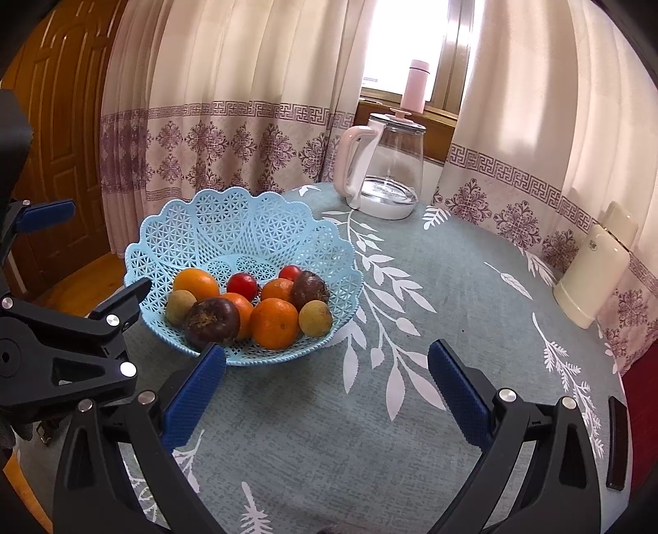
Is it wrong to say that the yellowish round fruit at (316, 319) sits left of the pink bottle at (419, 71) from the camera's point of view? No
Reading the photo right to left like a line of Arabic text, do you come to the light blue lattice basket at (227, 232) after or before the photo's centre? After
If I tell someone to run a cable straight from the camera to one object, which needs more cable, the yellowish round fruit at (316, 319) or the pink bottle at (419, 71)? The pink bottle
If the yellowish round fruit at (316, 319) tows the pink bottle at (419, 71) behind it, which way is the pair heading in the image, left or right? Left
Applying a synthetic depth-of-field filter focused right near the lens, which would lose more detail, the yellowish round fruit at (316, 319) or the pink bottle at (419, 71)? The pink bottle
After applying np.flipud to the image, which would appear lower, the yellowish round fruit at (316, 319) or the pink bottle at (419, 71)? The pink bottle
